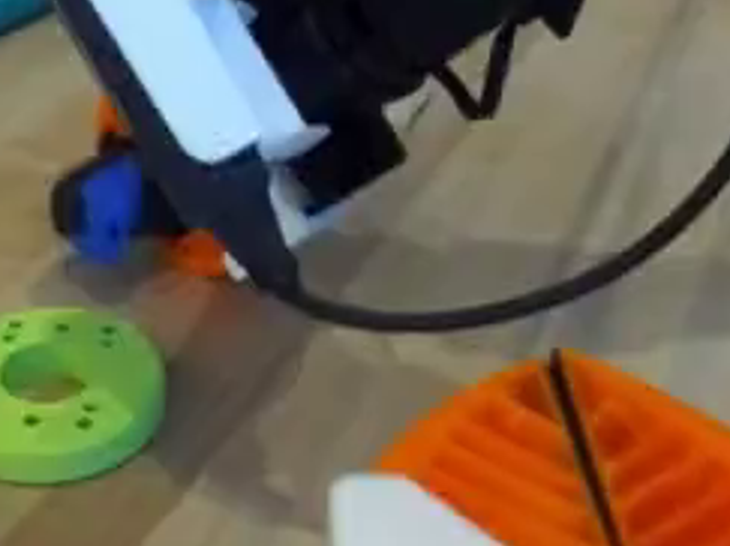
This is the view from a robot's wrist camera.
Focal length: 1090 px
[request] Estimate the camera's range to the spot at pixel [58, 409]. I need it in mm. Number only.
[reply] 392
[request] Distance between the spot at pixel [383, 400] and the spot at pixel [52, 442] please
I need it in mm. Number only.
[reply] 134
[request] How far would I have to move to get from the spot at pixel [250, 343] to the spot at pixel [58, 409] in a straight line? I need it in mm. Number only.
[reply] 99
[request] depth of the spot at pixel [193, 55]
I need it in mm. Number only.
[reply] 304
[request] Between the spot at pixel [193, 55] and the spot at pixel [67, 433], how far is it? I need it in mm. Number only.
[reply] 154
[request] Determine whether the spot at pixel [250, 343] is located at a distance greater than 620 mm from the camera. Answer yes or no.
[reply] no
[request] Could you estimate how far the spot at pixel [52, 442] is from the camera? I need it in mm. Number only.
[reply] 380
